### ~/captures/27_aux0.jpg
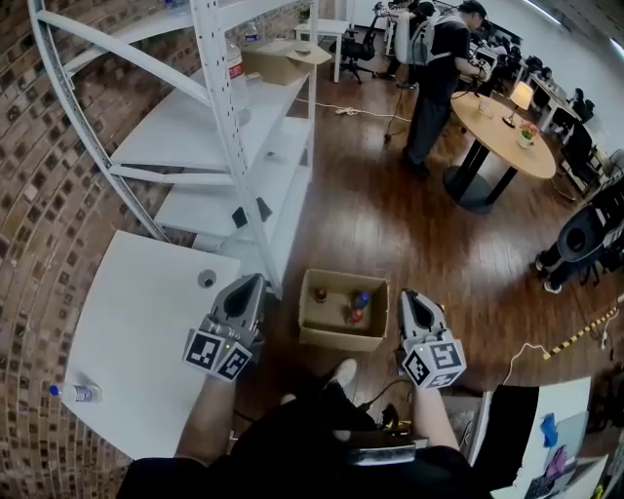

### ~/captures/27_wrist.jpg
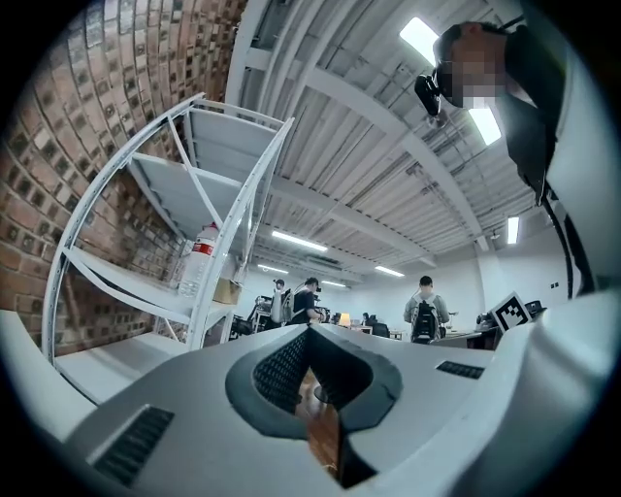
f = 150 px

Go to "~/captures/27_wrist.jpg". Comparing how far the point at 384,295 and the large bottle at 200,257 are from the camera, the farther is the point at 384,295.
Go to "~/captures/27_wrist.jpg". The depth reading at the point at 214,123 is 59 centimeters.
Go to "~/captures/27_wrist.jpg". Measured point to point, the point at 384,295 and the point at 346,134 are 505 centimeters apart.
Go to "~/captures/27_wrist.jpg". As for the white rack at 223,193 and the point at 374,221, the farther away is the point at 374,221.
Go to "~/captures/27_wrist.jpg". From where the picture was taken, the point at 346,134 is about 153 centimeters away.
